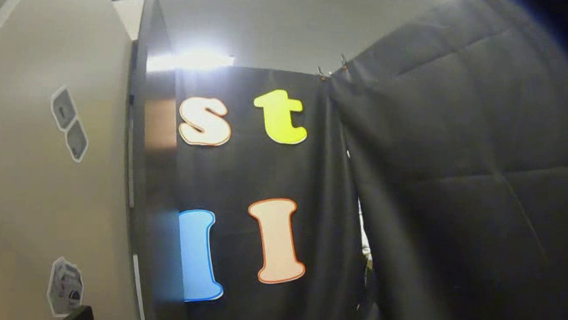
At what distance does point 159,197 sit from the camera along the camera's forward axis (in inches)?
14.51

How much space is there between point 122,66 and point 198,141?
636mm

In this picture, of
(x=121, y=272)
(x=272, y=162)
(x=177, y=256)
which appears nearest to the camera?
(x=121, y=272)

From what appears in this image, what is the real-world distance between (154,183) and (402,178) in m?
0.723

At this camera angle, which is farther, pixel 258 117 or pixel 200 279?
pixel 258 117

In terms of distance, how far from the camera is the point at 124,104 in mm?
285

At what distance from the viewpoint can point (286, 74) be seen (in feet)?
4.104

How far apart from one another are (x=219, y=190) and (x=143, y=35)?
2.072 ft

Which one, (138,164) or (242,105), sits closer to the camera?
(138,164)

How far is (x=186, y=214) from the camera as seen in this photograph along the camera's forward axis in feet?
2.381

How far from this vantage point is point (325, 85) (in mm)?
1291

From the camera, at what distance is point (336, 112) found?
1.197 metres

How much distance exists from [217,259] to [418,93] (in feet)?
2.813

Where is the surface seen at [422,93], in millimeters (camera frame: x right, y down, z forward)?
(426, -248, 733)

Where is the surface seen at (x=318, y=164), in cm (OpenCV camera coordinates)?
(13.8, 1.5, 109.1)

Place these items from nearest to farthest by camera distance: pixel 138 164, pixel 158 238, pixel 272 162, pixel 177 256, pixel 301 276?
pixel 138 164 < pixel 158 238 < pixel 177 256 < pixel 301 276 < pixel 272 162

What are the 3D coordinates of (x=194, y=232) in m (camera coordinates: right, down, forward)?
(-0.252, 0.231, 0.718)

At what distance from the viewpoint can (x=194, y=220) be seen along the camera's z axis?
0.730 m

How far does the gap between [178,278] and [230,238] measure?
341mm

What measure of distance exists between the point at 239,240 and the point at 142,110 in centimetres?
64.2

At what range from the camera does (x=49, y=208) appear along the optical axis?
11.9cm

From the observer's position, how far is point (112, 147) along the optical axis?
0.242 meters

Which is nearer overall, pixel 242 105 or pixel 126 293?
pixel 126 293
